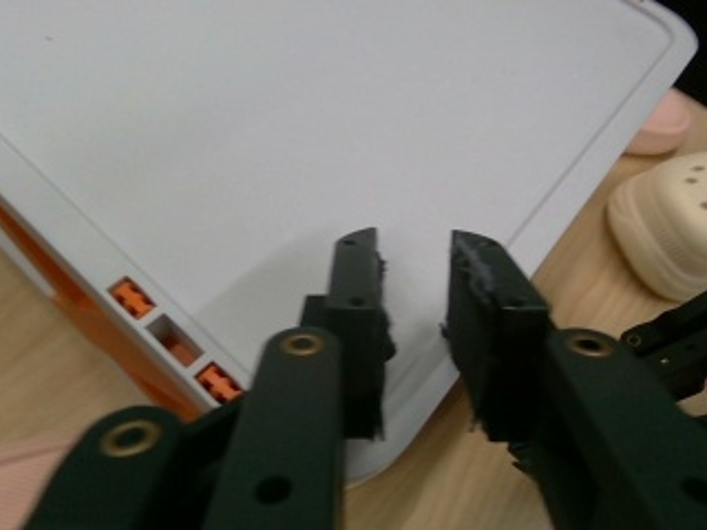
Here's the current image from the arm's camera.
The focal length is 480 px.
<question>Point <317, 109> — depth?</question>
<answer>5.5 in</answer>
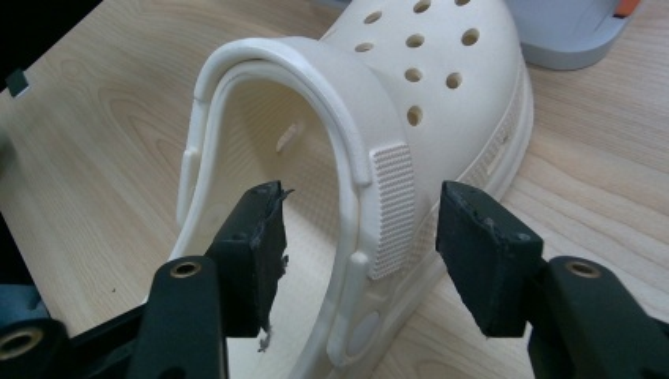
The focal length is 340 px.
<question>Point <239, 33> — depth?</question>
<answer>11.4 in</answer>
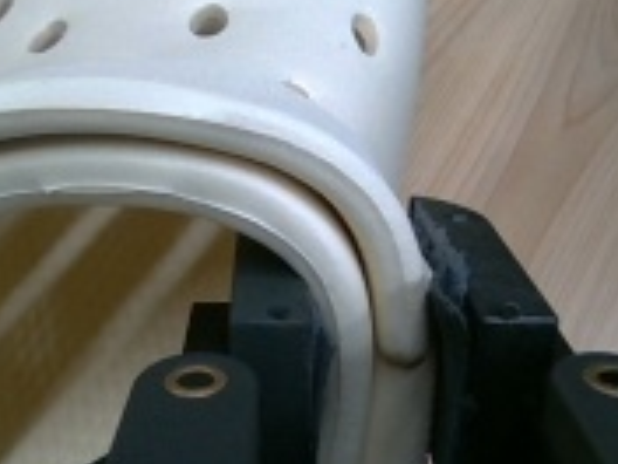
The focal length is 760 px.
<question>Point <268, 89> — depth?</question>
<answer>3.5 in</answer>
